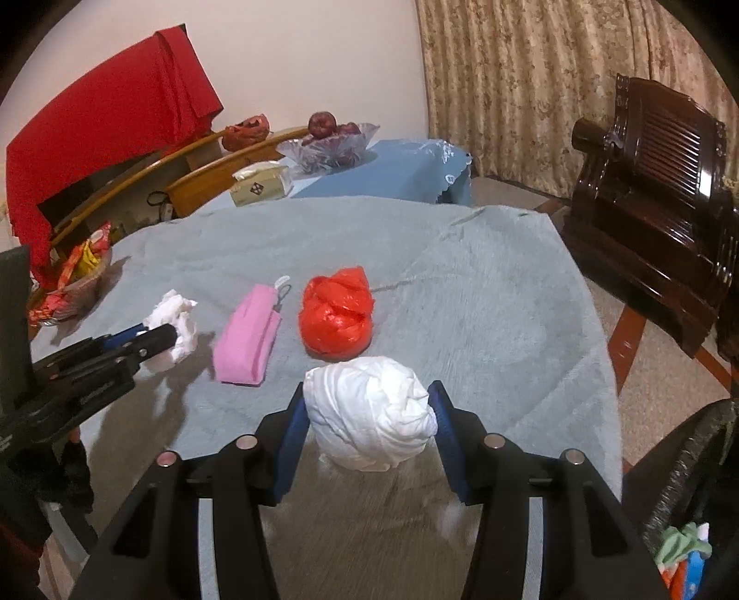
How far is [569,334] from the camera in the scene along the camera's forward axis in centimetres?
16.4

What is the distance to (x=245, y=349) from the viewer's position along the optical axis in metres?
0.197

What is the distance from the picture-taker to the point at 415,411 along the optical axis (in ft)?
0.305

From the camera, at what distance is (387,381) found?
96 mm

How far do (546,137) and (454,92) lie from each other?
0.812m

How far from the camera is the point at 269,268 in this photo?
0.316 metres

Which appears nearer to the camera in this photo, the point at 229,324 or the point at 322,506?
the point at 322,506

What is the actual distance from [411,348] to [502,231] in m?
0.191

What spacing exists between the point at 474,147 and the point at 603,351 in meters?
2.231

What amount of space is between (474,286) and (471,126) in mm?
2158

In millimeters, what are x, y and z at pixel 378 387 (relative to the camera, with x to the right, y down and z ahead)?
(3, 24, 93)

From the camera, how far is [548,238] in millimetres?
259

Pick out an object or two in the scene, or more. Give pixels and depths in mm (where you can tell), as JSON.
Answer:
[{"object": "larger white wad", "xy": [369, 424], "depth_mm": 89}, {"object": "snack basket", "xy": [81, 285]}, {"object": "dark wooden chair", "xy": [656, 194]}, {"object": "pink pouch", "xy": [249, 337], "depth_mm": 204}, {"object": "red plastic bag", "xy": [336, 319], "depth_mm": 185}, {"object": "black trash bag", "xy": [683, 499]}]

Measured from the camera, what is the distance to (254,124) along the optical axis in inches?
41.98

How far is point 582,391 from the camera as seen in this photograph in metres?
0.127

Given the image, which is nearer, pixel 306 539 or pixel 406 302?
pixel 306 539

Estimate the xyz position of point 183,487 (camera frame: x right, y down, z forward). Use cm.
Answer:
(-5.2, 4.8, 5.5)

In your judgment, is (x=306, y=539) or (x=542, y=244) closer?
(x=306, y=539)
